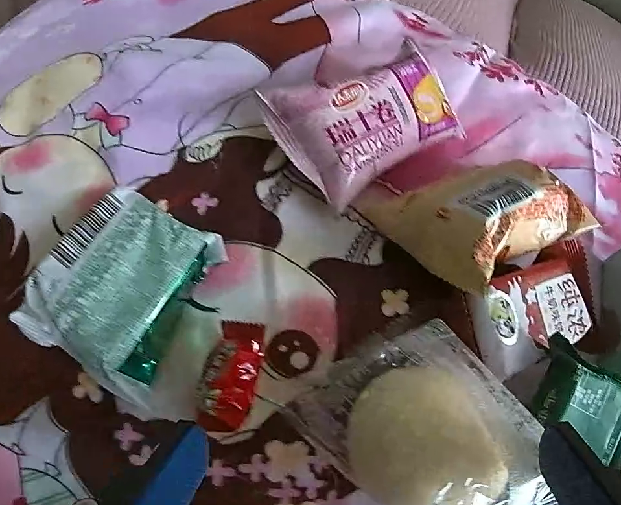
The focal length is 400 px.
Query: Does the camera see pixel (x=474, y=433) from a shorter distance than pixel (x=91, y=102)?
Result: Yes.
Query: What distance separates pixel (x=371, y=44) from the camera? Answer in a sentence.
Result: In camera coordinates, pixel (x=371, y=44) has a depth of 24.1 centimeters.
Query: If I'm looking through this camera, how far away is pixel (x=509, y=94)? Answer in a sentence.
Result: Pixel (x=509, y=94) appears at a camera distance of 25.1 centimeters.
Query: From this vantage point, how far off is pixel (x=564, y=485)? Answer in a sentence.
Result: The range from the camera to pixel (x=564, y=485) is 7.3 centimeters.
